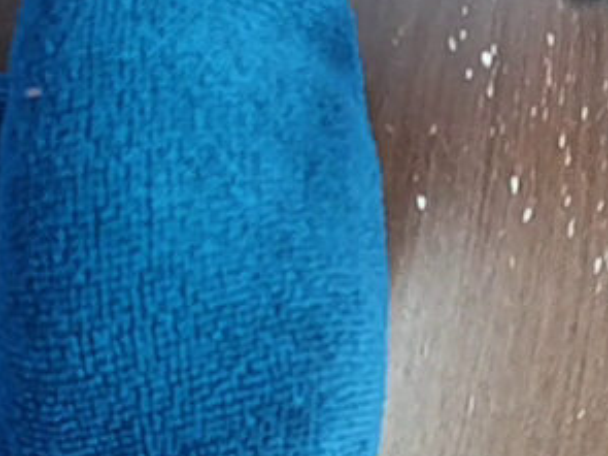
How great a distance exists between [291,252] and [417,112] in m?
0.114

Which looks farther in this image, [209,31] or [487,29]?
[487,29]

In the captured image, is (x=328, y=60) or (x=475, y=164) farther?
(x=475, y=164)

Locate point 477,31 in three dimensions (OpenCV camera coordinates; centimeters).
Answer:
(5.5, -6.1, 20.9)

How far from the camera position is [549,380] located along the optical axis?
0.640ft

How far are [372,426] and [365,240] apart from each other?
0.024 meters

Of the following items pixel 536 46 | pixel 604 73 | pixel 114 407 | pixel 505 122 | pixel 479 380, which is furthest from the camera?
pixel 604 73

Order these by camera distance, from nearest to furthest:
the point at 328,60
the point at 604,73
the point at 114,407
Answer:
1. the point at 114,407
2. the point at 328,60
3. the point at 604,73

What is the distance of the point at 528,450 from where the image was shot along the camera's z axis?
0.605ft

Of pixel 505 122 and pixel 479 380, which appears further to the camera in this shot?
pixel 505 122

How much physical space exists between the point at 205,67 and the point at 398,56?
114 millimetres

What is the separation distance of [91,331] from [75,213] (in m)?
0.013

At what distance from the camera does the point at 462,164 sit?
0.190 metres

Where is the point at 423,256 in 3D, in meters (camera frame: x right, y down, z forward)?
(0.030, 0.007, 0.174)

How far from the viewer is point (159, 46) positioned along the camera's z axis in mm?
78

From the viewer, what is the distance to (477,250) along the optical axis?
0.611 ft

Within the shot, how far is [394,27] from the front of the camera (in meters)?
0.186

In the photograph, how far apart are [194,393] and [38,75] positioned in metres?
0.041

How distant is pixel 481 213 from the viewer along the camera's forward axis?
0.190m

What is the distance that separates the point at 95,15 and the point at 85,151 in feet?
0.055

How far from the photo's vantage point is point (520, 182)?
0.204m

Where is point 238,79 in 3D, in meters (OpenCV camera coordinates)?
(-0.008, -0.018, 0.082)

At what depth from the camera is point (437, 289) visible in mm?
174
